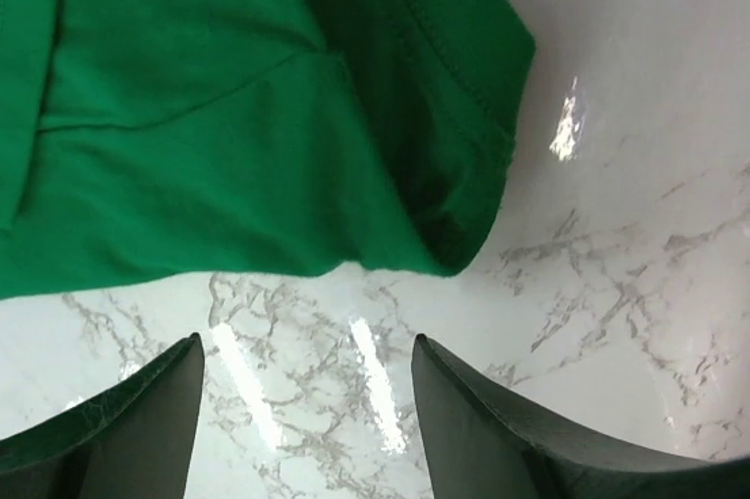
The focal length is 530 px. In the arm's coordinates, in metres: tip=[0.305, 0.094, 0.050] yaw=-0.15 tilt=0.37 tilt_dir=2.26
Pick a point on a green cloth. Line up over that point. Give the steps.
Green cloth: pixel (106, 117)
Where the gripper would land: (338, 276)
Gap right in the picture ≈ -0.067 m
Gap up in the picture ≈ 0.054 m
Picture right, in the arm's axes = (cos(yaw), sin(yaw)) = (cos(-0.15), sin(-0.15)) = (0.989, -0.149)
Picture up, in the arm's axes = (-sin(yaw), cos(yaw)) = (0.149, 0.989)
Move = gap right × picture right + gap up × picture up = -0.067 × (0.989, -0.149) + 0.054 × (0.149, 0.989) = (-0.058, 0.063) m
Goal = tip + move = (0.305, 0.094) + (-0.058, 0.063) = (0.247, 0.157) m
Length of the move = √((-0.058)² + 0.063²) = 0.086 m
Lined up before moving (within 0.02 m)? 0.086 ≥ 0.02, so no
